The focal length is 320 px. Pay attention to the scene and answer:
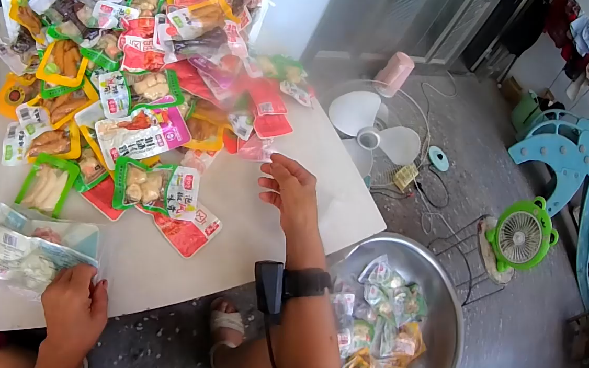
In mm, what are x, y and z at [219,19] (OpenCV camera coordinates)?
(-133, -311, 535)

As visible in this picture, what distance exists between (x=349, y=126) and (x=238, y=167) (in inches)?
25.06

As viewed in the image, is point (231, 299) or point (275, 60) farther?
point (231, 299)

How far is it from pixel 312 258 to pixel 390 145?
744mm

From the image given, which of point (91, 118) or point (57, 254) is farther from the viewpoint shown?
point (91, 118)

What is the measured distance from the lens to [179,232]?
0.43m

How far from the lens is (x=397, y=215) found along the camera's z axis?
52.02 inches

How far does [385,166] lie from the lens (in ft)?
4.58

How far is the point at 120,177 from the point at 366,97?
31.87 inches

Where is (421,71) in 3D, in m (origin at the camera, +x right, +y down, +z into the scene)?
(0.908, -0.732, 1.994)

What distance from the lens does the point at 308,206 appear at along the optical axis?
42.9cm

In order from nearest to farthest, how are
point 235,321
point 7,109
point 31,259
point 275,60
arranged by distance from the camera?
point 31,259
point 7,109
point 275,60
point 235,321

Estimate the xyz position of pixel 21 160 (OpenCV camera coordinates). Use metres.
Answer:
(-0.415, -0.025, 0.359)

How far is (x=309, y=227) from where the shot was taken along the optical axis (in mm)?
421

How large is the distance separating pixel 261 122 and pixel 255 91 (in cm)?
6.2

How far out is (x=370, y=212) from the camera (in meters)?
0.60

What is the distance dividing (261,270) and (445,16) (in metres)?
1.88

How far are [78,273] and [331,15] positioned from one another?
4.229ft

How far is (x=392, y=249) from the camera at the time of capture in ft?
3.57

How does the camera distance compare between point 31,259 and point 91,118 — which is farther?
point 91,118

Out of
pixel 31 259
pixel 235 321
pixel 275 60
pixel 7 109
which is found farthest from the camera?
pixel 235 321

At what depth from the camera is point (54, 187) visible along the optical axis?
1.194 ft

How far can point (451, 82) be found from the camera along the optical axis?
2.27 metres
